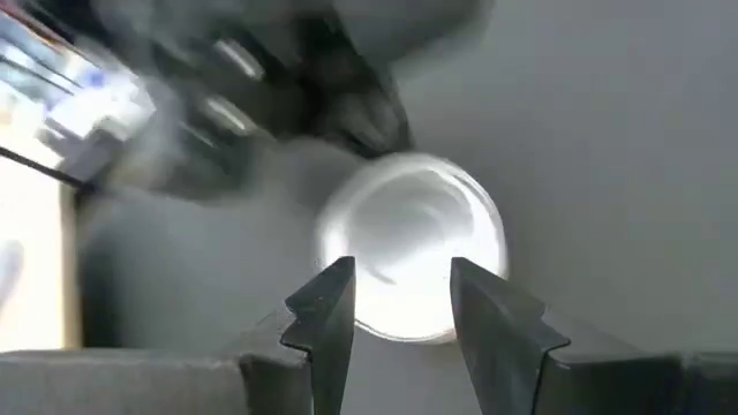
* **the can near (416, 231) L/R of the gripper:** Right
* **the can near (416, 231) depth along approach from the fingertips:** 3.0 in
